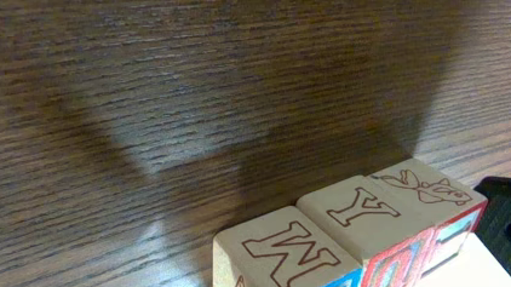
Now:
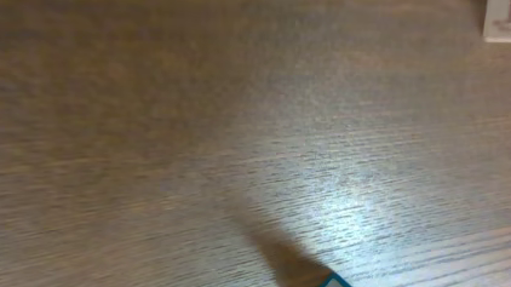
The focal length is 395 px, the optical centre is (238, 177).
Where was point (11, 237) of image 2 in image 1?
out of view
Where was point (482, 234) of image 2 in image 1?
[474, 130]
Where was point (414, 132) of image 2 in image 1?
out of view
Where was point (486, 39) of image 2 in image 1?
out of view
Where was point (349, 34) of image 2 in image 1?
out of view
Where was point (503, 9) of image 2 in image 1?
out of view
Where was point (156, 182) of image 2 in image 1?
out of view
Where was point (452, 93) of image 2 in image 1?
out of view
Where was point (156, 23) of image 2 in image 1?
out of view
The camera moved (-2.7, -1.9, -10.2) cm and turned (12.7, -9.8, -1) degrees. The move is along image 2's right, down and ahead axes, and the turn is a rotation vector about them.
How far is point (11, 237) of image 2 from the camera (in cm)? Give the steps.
In image 1: out of view, so can't triangulate
Depth by eye ≈ 14.1 cm
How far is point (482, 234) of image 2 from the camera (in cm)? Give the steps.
In image 1: (474, 130)
Lens distortion: small
With the camera's turn undone = (474, 130) rotated by (-12.7, 9.8, 1) degrees = (577, 223)
Shift in x = 577 − 482 = 95 px
Pixels from centre = 577 − 238 = 339 px
Depth = (focal length × move right − pixels from centre × move ahead) / shift = (395 × (-2.7) − 339 × (-10.2)) / 95 = (-1066.5 − (-3457.8)) / 95 = 2391.3 / 95 = 25.2 cm
